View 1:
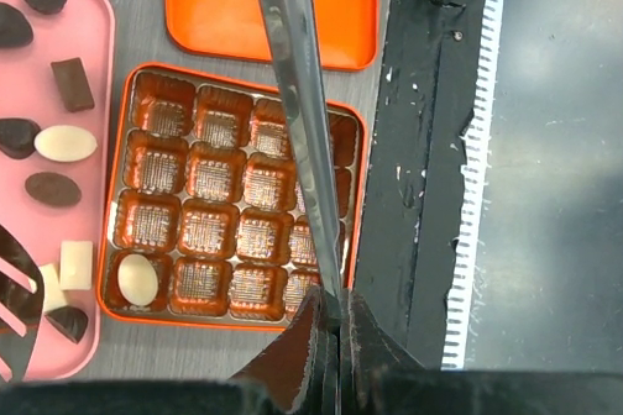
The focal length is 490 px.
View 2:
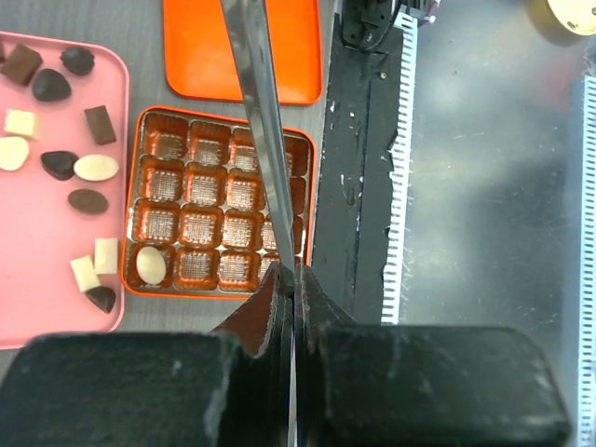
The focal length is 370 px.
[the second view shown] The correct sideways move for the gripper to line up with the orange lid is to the left.
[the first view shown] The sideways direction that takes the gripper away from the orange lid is right.
